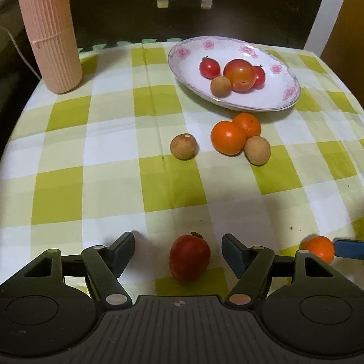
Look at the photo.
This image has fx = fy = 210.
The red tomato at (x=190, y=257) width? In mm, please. I'd estimate 31 mm.
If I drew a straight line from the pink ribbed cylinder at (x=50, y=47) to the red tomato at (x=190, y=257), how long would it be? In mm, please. About 261 mm, straight-line.
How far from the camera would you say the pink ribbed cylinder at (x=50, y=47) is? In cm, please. About 16.4 cm from the camera.
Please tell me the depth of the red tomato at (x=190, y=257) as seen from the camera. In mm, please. Estimated at 136 mm.
